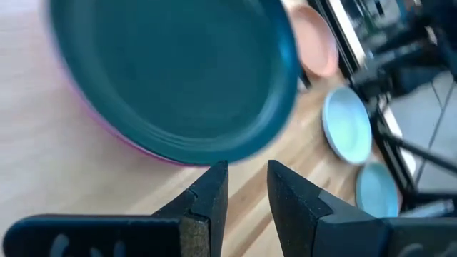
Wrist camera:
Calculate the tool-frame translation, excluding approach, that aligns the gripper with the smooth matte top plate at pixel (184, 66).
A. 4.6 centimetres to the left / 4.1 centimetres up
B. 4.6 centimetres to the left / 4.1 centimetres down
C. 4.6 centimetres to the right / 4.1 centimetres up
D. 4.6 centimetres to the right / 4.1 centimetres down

A. 4.6 centimetres to the left / 4.1 centimetres up

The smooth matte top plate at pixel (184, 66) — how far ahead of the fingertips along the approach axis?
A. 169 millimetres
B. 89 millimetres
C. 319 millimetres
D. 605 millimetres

B. 89 millimetres

